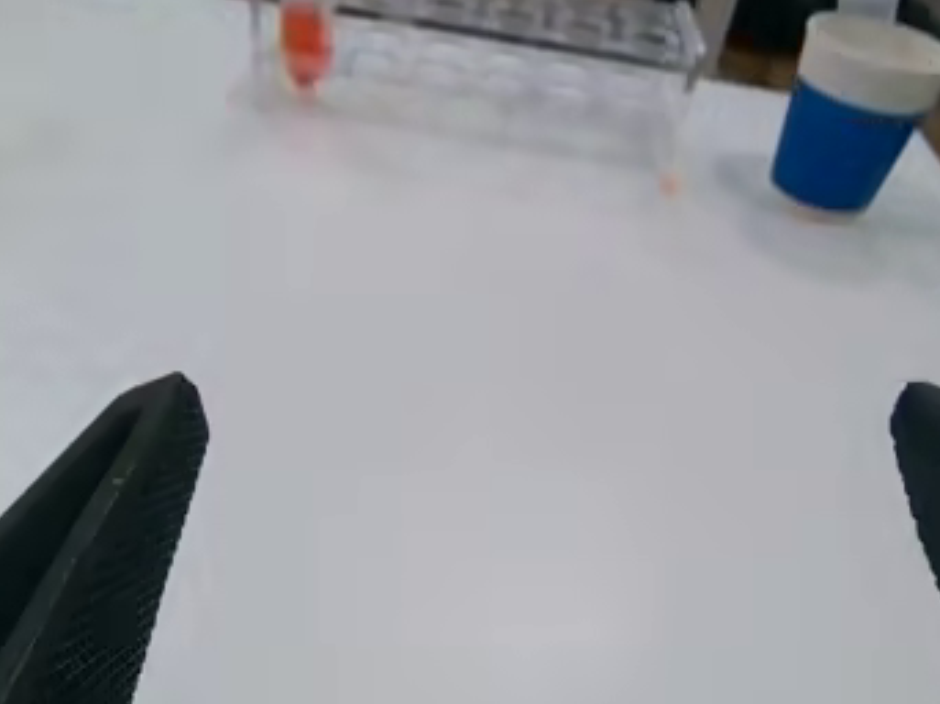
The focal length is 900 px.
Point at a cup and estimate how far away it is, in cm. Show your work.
Position in the image: (878, 70)
Endpoints: (841, 212), (889, 22)
Apparent span = √((889 - 841)² + (212 - 22)²) = 196 px
Real span ≈ 10.1 cm
Distance = focal length · real span / apparent span = 900 · 10.1 / 196 = 46.4 cm
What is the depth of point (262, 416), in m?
0.329
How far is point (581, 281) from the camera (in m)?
0.425
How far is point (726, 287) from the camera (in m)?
0.438
